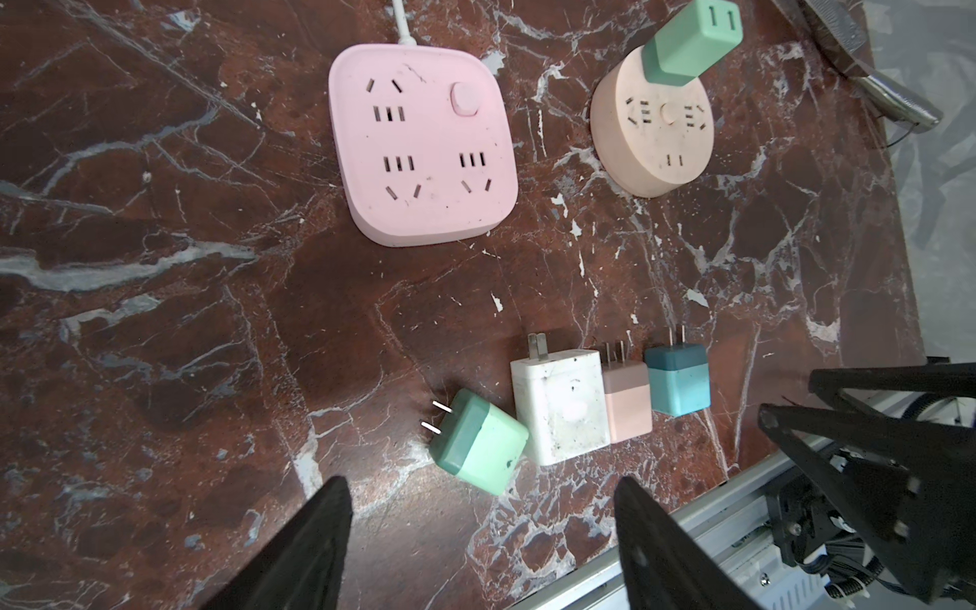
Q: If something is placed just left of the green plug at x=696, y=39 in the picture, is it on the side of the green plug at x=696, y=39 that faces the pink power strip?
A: Yes.
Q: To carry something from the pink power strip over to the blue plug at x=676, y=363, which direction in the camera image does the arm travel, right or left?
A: Right.
